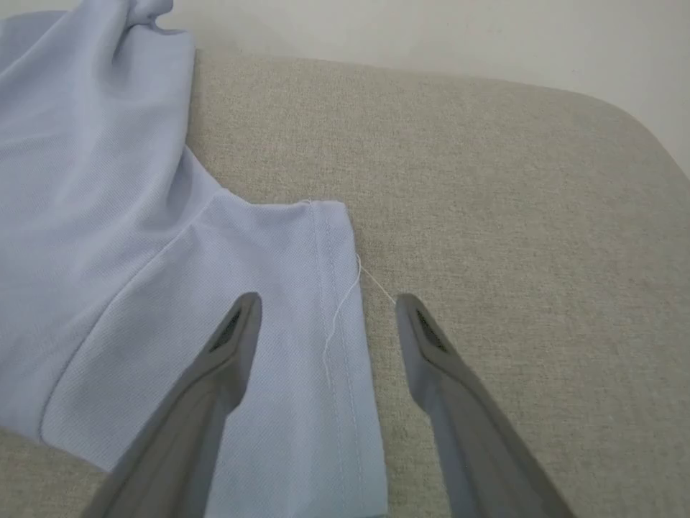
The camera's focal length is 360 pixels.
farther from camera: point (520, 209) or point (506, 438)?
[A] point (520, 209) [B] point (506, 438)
[A] point (520, 209)
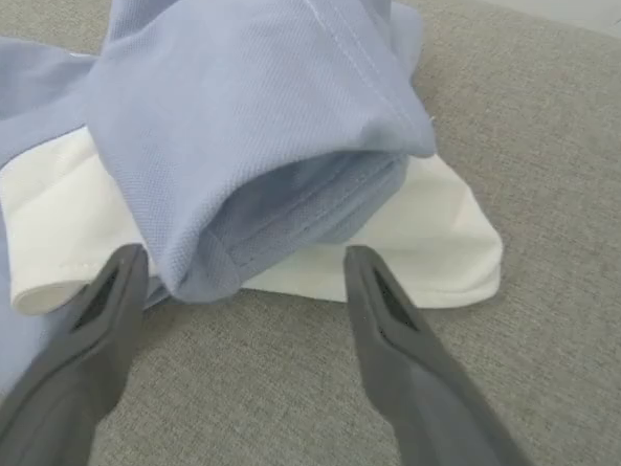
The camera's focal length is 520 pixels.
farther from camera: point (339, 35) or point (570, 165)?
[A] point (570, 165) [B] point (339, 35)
[A] point (570, 165)
